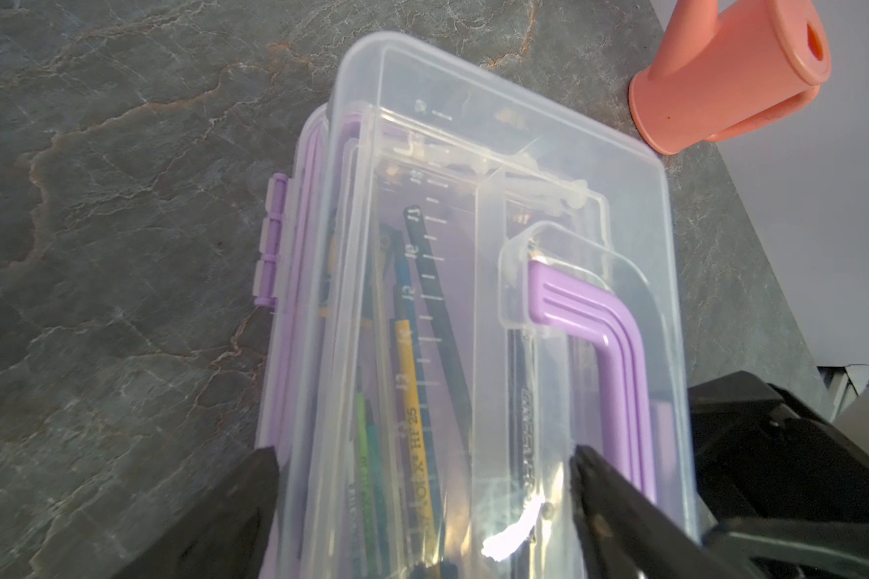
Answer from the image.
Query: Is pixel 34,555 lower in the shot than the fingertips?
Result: yes
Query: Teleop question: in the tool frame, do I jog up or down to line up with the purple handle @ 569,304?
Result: up
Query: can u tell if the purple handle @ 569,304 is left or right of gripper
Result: right
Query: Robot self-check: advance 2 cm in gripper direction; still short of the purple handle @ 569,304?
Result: yes
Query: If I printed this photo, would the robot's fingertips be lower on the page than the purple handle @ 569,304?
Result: yes
